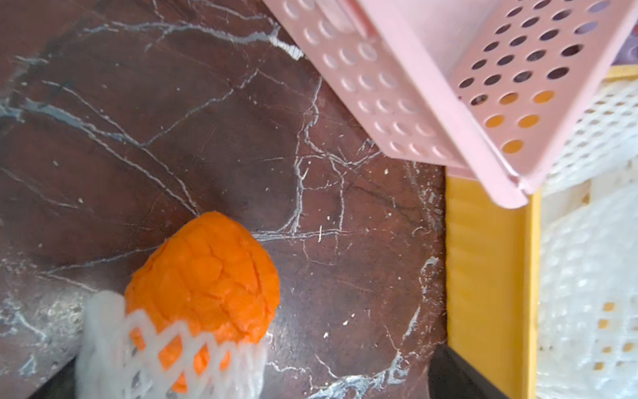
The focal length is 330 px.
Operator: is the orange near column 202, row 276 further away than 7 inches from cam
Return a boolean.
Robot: false
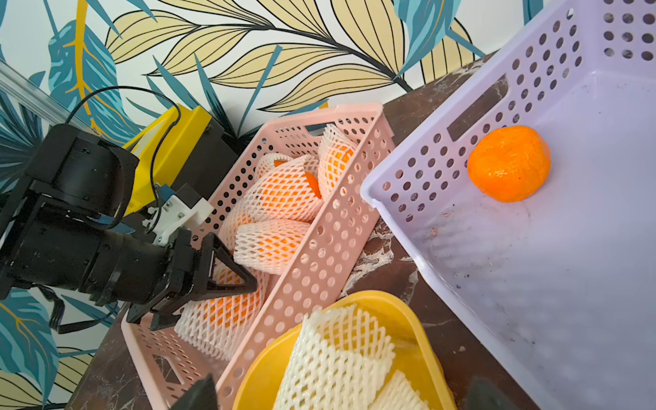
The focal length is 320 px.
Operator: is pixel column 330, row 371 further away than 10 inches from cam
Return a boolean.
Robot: false
